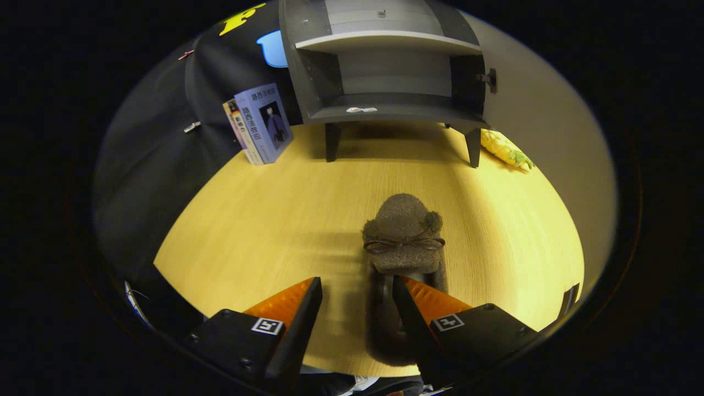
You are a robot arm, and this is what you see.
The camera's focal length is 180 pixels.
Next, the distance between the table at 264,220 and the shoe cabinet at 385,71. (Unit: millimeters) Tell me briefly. ~581 millimeters
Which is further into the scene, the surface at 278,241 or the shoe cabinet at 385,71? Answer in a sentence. It's the shoe cabinet at 385,71.
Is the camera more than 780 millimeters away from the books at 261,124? no
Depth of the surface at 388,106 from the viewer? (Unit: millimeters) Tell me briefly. Estimated at 324 millimeters.
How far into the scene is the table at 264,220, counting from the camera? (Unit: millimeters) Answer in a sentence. I'd estimate 311 millimeters.
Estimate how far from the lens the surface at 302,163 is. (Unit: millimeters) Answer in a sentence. I'd say 431 millimeters.
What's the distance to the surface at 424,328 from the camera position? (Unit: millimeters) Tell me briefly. Somewhere near 68 millimeters.
